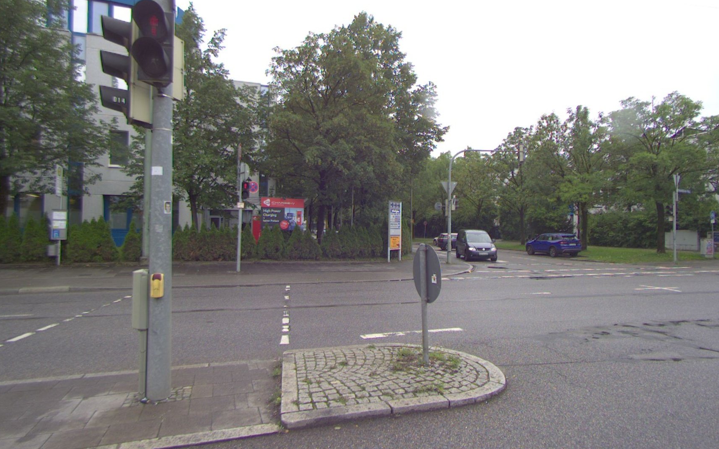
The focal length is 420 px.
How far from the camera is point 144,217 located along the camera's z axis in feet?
11.6

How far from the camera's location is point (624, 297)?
9.65 metres

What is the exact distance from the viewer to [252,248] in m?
20.0

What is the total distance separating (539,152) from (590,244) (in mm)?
10699

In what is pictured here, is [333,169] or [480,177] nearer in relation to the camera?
[333,169]

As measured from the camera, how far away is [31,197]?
2850 cm

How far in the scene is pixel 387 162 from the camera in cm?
1868

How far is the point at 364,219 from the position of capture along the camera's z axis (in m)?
22.1

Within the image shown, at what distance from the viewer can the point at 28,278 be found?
1184 centimetres

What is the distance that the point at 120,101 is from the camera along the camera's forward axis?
3398mm

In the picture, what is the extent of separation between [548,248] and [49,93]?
30.1m

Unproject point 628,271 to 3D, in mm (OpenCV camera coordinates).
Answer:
(10549, 1771, 16530)

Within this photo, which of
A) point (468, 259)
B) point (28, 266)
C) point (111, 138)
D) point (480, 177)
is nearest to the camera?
point (28, 266)

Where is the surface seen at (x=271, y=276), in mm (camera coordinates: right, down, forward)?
(-2830, 1611, 13387)

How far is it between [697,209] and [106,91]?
127 feet

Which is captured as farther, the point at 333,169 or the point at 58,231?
the point at 333,169

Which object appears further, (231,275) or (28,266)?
(28,266)

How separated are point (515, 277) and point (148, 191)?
42.0 feet

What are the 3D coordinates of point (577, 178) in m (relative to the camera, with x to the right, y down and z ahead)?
(15.10, -3.08, 29.11)

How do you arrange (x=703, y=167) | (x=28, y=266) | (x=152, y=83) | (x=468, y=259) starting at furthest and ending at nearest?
1. (x=703, y=167)
2. (x=468, y=259)
3. (x=28, y=266)
4. (x=152, y=83)

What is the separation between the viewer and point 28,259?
48.6 feet

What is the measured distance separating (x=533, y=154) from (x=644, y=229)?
50.2 feet

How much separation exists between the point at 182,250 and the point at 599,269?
56.2 feet
